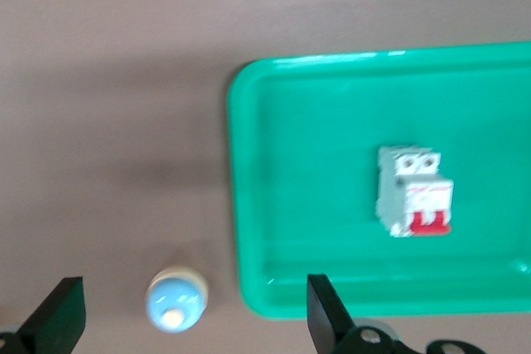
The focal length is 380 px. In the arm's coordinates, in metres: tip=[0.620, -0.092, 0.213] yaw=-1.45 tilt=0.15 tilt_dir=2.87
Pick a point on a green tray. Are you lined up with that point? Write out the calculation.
Green tray: pixel (316, 201)
Where the gripper would land: (219, 149)
Offset right in the image ~ 0.097 m
Offset up in the image ~ -0.056 m
Image right, in the arm's axes = (cos(yaw), sin(yaw)) = (cos(-1.45), sin(-1.45)) = (0.121, -0.993)
Image up, in the arm's axes = (-sin(yaw), cos(yaw)) = (0.993, 0.121)
Move = offset right * image right + offset up * image up = 0.097 * (0.121, -0.993) + (-0.056) * (0.993, 0.121) = (-0.044, -0.103) m
Goal = tip + move = (0.620, -0.092) + (-0.044, -0.103) = (0.576, -0.195) m
Length of the move = sqrt((-0.044)**2 + (-0.103)**2) = 0.112 m
Lined up (within 0.02 m)? 0.112 >= 0.02, so no
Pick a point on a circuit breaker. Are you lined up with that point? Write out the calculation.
Circuit breaker: pixel (414, 191)
Where the gripper would land: (219, 149)
Offset right in the image ~ 0.163 m
Offset up in the image ~ -0.019 m
Image right, in the arm's axes = (cos(yaw), sin(yaw)) = (cos(-1.45), sin(-1.45)) = (0.121, -0.993)
Image up, in the arm's axes = (-sin(yaw), cos(yaw)) = (0.993, 0.121)
Move = offset right * image right + offset up * image up = 0.163 * (0.121, -0.993) + (-0.019) * (0.993, 0.121) = (0.001, -0.164) m
Goal = tip + move = (0.620, -0.092) + (0.001, -0.164) = (0.621, -0.256) m
Length of the move = sqrt(0.001**2 + (-0.164)**2) = 0.164 m
Lined up (within 0.02 m)? 0.164 >= 0.02, so no
